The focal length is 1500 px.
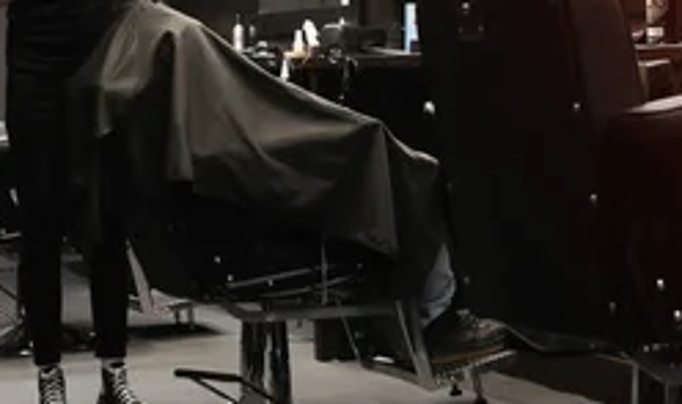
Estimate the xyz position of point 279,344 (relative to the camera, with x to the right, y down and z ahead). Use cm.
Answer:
(-14, 33, 349)

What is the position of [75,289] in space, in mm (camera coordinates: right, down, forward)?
(-1178, 389, 6825)

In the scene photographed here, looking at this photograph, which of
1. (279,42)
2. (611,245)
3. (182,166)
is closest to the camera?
(611,245)

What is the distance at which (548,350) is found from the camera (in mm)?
2092

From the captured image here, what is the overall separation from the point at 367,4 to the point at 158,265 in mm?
2871

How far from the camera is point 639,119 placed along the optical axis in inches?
67.4

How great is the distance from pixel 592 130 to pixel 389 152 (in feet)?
4.89

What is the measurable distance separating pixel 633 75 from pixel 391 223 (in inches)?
55.0

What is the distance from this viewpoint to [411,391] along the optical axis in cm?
412

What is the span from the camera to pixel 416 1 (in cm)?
209

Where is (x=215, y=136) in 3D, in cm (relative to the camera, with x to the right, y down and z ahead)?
(-25, -14, 310)

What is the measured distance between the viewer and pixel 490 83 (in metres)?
1.92

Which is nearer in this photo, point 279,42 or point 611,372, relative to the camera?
point 611,372

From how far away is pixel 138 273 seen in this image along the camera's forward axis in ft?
10.9

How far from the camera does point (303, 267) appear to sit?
3139mm

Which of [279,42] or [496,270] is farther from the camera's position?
[279,42]

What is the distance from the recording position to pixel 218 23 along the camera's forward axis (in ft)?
24.1

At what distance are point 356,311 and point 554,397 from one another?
1.12 meters

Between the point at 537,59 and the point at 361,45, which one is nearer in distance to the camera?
the point at 537,59

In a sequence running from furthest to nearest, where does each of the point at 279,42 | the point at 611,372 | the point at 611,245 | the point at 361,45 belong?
the point at 279,42, the point at 361,45, the point at 611,372, the point at 611,245

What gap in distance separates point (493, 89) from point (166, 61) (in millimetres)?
1367

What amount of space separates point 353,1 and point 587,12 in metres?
4.24

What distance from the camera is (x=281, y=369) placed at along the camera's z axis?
3.52 m
